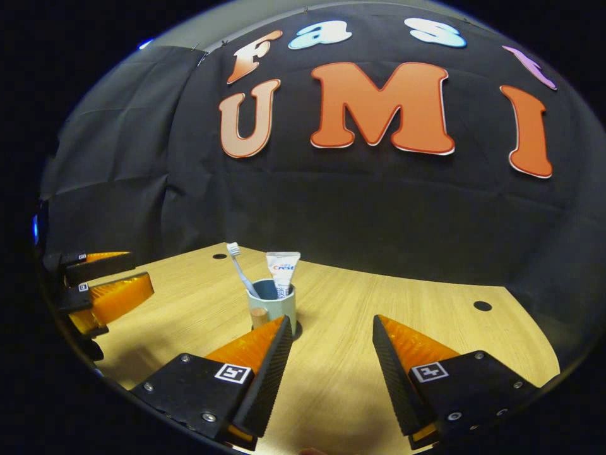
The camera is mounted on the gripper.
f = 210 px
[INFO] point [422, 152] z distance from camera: 316 millimetres.
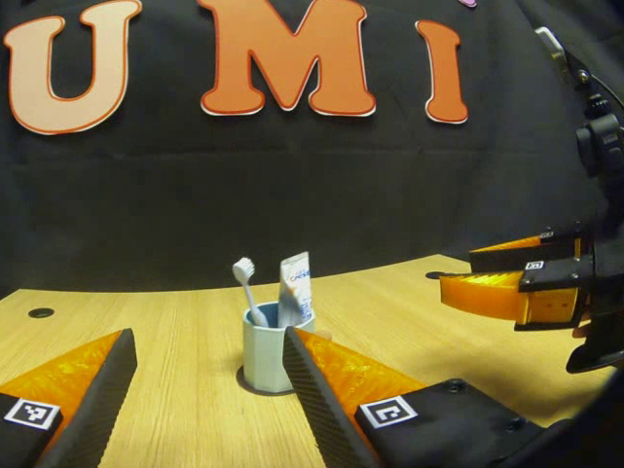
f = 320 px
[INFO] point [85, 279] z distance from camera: 522 millimetres.
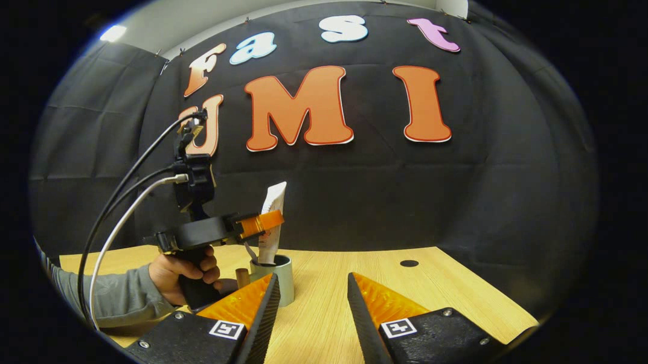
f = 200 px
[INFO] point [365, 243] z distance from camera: 605 millimetres.
